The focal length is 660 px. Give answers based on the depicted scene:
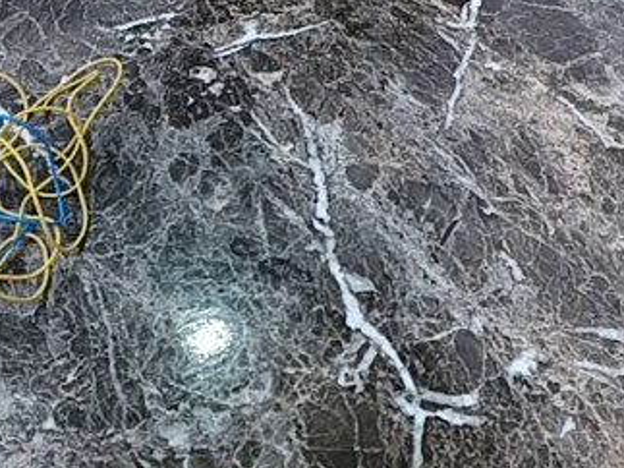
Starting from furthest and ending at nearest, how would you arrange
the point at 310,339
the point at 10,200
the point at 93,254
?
the point at 10,200
the point at 93,254
the point at 310,339

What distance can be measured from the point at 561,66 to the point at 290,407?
0.26 meters

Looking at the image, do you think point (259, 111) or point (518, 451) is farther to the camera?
point (259, 111)

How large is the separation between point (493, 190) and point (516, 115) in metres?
0.06

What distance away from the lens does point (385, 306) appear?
26.8cm

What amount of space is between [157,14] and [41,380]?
245mm

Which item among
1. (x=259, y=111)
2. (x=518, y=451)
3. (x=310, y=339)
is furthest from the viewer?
(x=259, y=111)

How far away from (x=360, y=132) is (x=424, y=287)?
0.09m

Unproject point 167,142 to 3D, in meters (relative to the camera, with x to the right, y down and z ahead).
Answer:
(-0.072, -0.047, 0.324)

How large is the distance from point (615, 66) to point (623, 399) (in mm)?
216

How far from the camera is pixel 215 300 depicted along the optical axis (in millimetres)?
269

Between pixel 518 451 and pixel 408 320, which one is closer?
pixel 518 451

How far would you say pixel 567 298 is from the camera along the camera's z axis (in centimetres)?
27.0

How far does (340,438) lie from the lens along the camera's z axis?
0.768 feet

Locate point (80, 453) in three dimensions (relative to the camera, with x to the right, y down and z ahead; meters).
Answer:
(-0.087, 0.081, 0.229)

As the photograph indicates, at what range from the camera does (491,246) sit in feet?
0.94

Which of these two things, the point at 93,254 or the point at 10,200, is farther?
the point at 10,200

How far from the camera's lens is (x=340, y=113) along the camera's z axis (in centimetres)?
33.5

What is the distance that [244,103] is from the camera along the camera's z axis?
1.114 feet

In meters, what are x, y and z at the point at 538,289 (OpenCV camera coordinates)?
(0.097, 0.022, 0.273)

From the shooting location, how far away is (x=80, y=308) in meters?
0.27

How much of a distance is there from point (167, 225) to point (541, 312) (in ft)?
0.55

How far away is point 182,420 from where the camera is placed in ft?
0.78
